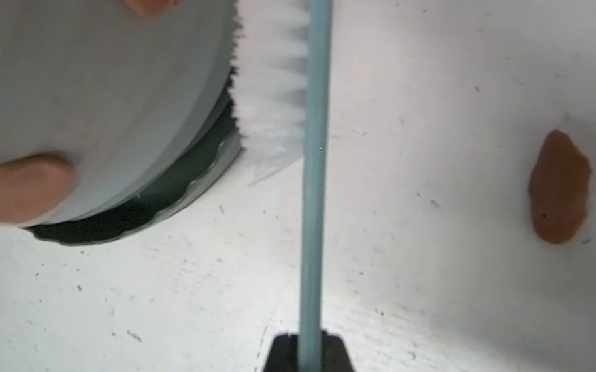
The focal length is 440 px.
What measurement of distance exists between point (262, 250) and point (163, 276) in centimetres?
5.4

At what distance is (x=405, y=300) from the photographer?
16.2 cm

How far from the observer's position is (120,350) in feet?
0.72

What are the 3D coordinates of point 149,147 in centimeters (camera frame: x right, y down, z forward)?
(-4.8, -1.2, 14.2)

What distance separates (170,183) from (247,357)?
74 millimetres

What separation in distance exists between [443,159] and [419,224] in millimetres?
23

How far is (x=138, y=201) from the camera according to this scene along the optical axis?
0.17m

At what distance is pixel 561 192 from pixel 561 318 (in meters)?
0.04

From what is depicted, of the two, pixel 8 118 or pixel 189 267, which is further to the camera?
pixel 189 267

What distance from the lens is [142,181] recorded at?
155mm

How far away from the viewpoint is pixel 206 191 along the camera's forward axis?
0.19 m

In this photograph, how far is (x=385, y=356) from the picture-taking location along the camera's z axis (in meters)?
0.17

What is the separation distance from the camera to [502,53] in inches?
5.71

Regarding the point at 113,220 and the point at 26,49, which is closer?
the point at 26,49

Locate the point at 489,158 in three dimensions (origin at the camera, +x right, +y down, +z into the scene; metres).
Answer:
(0.064, -0.010, 0.148)

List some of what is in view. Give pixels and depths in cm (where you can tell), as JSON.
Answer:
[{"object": "brush", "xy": [317, 58]}, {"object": "table", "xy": [415, 329], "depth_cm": 16.1}]

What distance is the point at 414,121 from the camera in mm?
158

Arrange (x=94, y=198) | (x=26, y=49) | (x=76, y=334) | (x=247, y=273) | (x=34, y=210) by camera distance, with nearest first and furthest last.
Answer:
(x=26, y=49), (x=34, y=210), (x=94, y=198), (x=247, y=273), (x=76, y=334)
